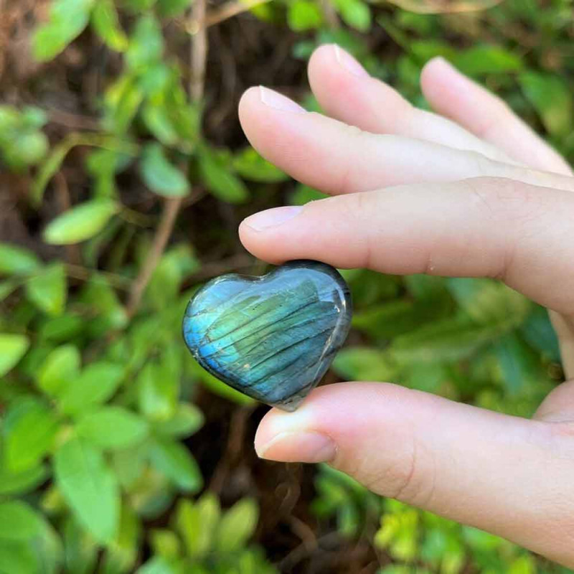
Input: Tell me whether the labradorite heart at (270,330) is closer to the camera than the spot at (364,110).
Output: Yes.
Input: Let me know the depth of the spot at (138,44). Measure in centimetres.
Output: 27.0 cm.
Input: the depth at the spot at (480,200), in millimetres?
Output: 200 mm.
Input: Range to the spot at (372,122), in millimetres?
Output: 248 mm.
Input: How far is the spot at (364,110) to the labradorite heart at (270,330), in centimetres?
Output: 7.9 cm.
